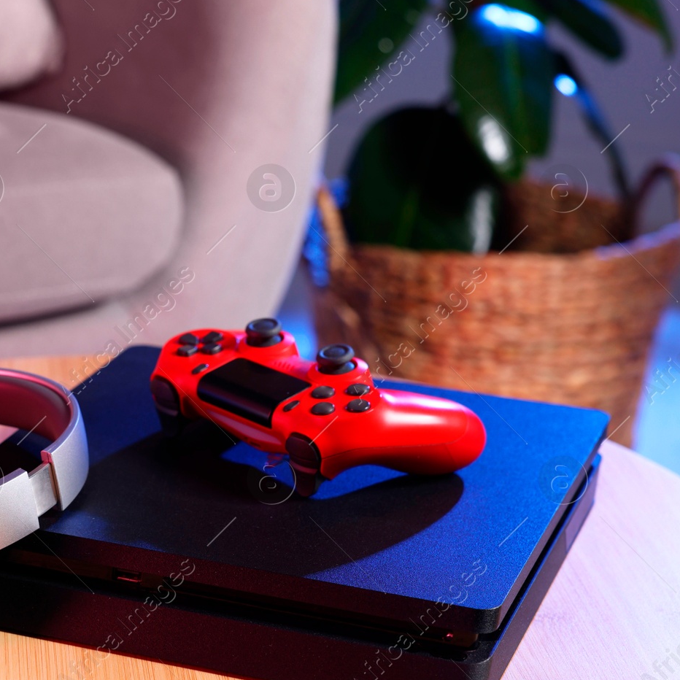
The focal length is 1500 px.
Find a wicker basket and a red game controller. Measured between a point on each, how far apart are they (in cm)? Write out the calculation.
Wicker basket: at (514, 303), depth ≈ 132.4 cm
Red game controller: at (309, 406), depth ≈ 63.3 cm
Gap across the image ≈ 27.2 cm
Depth gap = 132.4 - 63.3 = 69.1 cm
Total distance = sqrt(gap across the image^2 + depth gap^2) = sqrt(27.2^2 + 69.1^2) = 74.3 cm
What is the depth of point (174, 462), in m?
0.66
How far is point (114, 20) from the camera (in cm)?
132.8
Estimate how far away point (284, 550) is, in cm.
59.0
